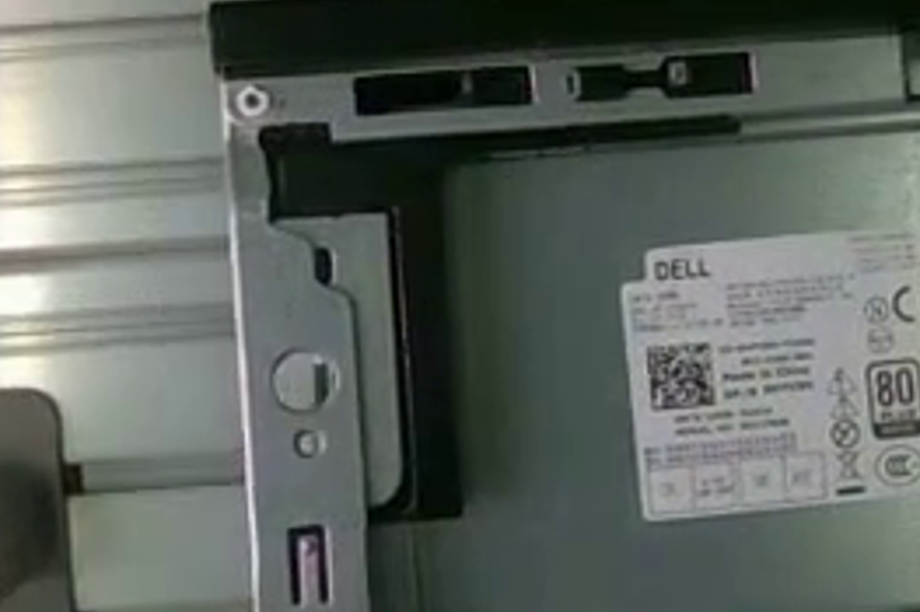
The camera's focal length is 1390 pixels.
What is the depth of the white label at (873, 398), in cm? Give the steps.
Physical size ≈ 4.1 cm
Endpoints: (858, 237), (882, 494)
Size in the image = sqrt((882 - 858)^2 + (494 - 237)^2) = 258 px
Distance from the camera = focal length * physical size / size in the image = 1390 * 4.1 / 258 = 22.1 cm
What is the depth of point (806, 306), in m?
0.217
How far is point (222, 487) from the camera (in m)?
0.370
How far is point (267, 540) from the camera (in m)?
0.200
